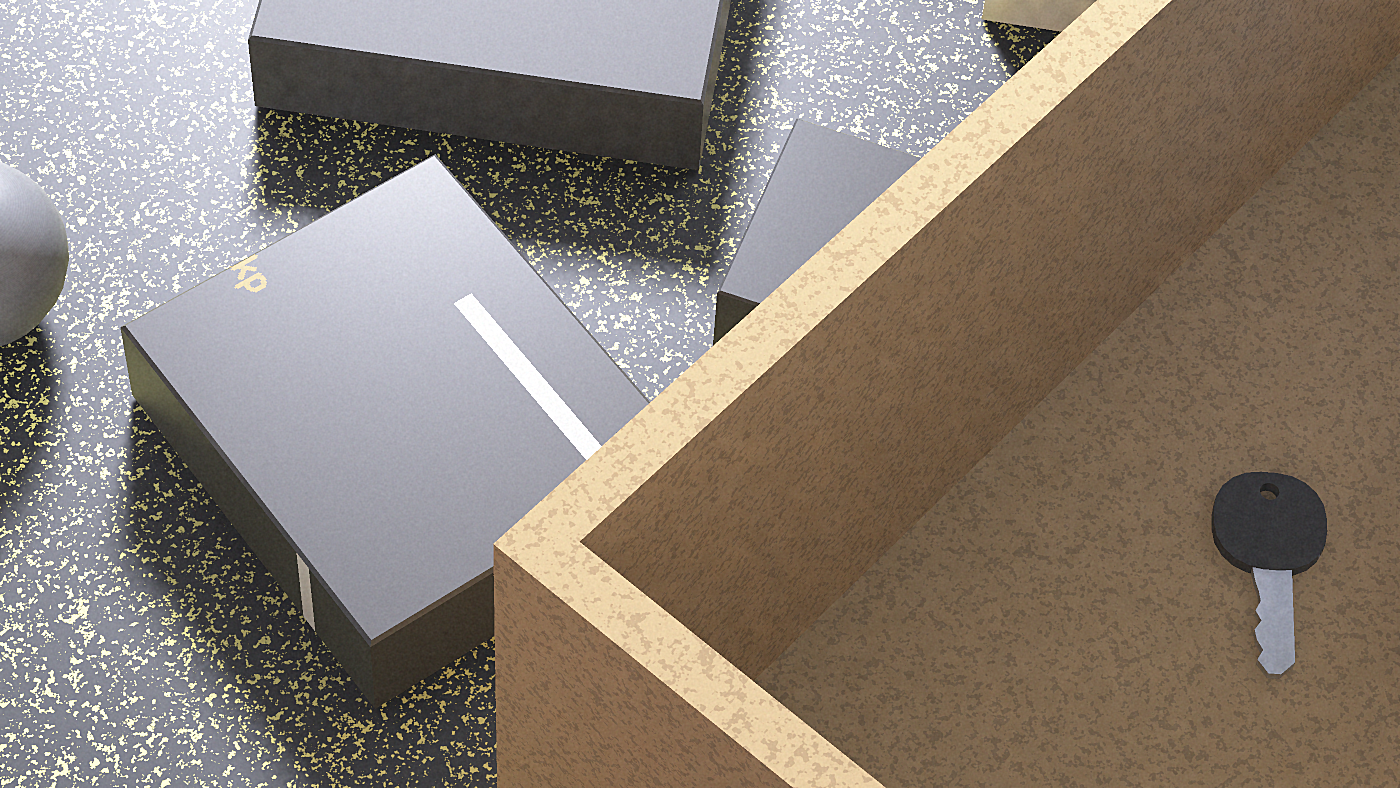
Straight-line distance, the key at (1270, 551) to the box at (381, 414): 18.2 centimeters.
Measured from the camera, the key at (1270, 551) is 69.6 centimeters away.
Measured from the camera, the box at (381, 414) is 68.1 centimeters away.
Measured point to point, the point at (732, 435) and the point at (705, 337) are 14.4 centimeters apart.
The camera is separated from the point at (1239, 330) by 73.0 centimeters.
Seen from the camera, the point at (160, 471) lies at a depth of 70.2 centimeters.
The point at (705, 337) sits 72.6 centimeters from the camera.
